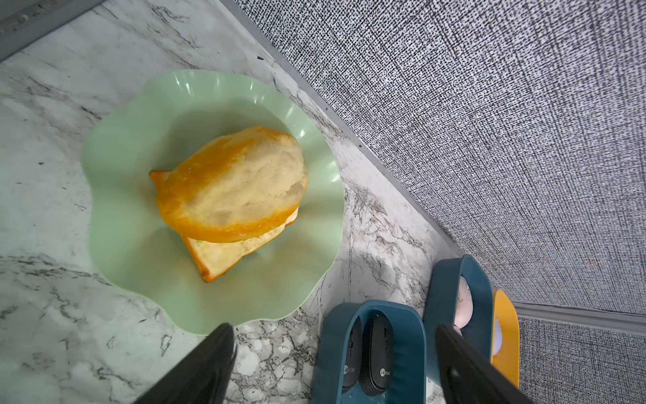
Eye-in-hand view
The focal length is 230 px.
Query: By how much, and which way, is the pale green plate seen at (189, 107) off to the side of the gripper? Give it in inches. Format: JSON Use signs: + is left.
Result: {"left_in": 5.0}
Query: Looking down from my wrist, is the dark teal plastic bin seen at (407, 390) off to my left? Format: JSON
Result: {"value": false}
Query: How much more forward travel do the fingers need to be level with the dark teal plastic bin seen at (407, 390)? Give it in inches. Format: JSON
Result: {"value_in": 4.4}
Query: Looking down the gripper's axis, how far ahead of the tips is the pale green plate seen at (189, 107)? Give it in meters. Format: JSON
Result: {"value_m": 0.160}
